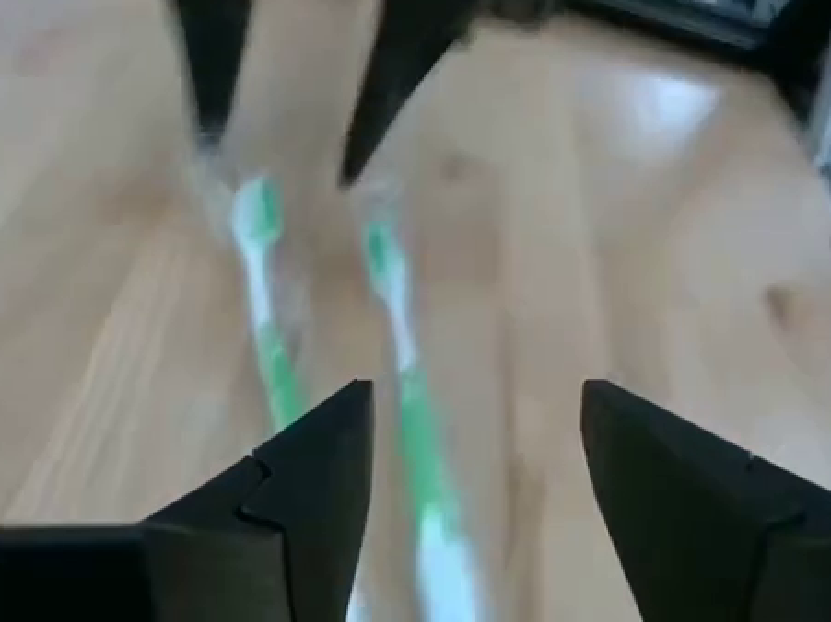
The along-axis distance from the fingertips to the toothbrush located at <446, 564> works out to 0.04 m.
The horizontal and vertical correction to target the toothbrush located at <446, 564> is 0.00 m left and 0.08 m down.
